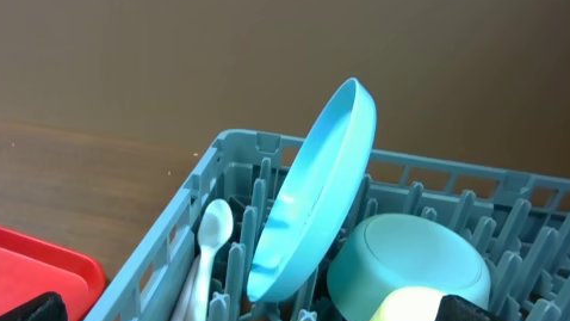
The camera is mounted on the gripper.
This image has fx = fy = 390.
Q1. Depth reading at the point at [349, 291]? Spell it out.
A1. twenty-eight centimetres

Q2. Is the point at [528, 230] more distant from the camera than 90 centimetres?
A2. no

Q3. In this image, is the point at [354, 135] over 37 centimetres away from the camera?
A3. no

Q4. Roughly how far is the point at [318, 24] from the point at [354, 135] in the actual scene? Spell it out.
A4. thirty-six centimetres

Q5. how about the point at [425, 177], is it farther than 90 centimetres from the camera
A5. no

